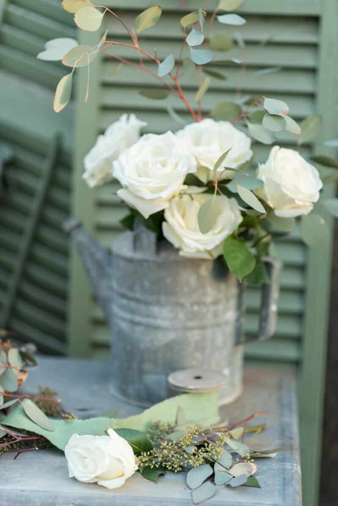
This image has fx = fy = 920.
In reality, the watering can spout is 1.5 inches wide.
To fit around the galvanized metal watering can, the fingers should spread 10.1 inches.
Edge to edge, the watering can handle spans 0.8 inches.
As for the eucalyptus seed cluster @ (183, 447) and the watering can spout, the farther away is the watering can spout.
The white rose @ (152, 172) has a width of 3.4 inches.
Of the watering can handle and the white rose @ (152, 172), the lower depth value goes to the white rose.
